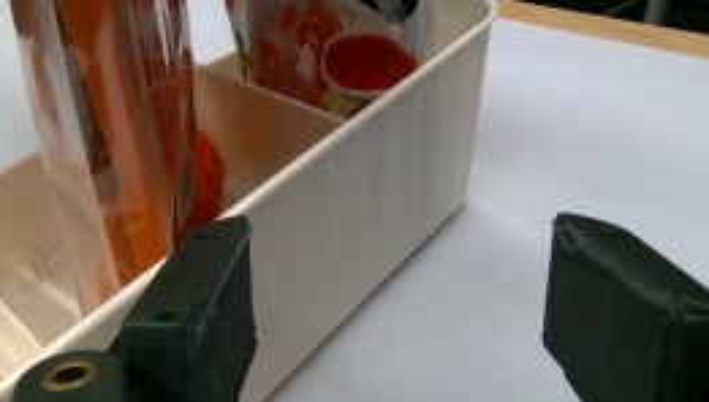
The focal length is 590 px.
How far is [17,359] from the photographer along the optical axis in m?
0.22

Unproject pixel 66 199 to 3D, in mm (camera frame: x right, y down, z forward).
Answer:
(-64, 0, 131)

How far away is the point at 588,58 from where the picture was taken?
0.37 meters

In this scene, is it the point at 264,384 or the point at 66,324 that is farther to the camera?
the point at 66,324

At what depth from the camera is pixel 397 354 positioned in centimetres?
21.3

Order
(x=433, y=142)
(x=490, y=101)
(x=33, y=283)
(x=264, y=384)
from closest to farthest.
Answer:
(x=264, y=384) → (x=433, y=142) → (x=33, y=283) → (x=490, y=101)

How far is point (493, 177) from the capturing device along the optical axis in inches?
11.31

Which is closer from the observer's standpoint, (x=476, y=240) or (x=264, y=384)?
(x=264, y=384)

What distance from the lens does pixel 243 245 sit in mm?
94

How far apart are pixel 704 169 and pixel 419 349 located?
0.17 m

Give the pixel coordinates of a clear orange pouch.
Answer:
[110, 107]

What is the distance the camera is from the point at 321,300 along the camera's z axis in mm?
195

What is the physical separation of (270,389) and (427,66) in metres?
0.12

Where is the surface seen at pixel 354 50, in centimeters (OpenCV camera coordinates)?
(0.0, -5.4, 21.4)

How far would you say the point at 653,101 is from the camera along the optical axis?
0.33m

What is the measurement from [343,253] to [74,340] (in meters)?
0.11

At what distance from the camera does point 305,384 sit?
8.13 inches

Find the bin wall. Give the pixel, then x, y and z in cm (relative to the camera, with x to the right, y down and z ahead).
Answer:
(373, 188), at (0.6, -0.4, 19.2)

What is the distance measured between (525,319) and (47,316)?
0.19m
